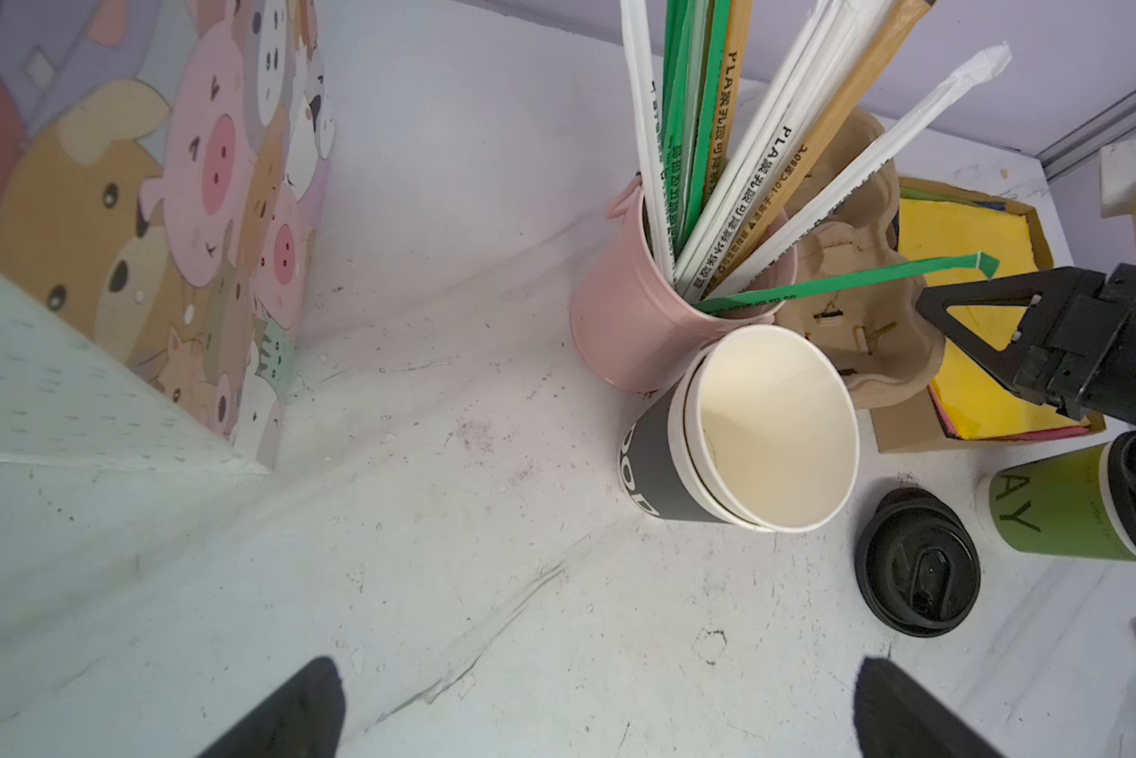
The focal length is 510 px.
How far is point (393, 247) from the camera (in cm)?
31.6
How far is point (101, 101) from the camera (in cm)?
9.4
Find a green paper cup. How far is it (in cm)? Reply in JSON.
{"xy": [1060, 504], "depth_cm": 37.7}
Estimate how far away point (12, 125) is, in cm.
7.6
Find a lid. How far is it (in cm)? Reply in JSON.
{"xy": [919, 573], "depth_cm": 36.1}
